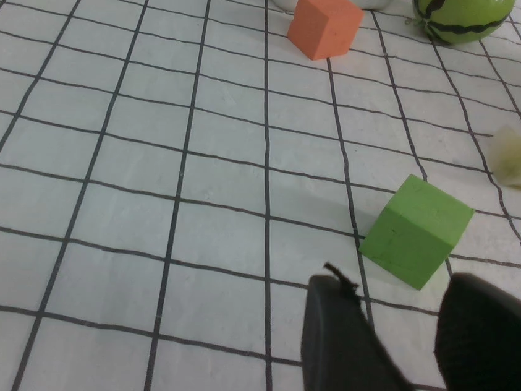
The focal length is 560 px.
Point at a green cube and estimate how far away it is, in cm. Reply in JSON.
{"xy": [420, 224], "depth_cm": 26.0}
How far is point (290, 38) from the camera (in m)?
0.443
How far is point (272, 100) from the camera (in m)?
0.377
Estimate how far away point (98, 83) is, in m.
0.355
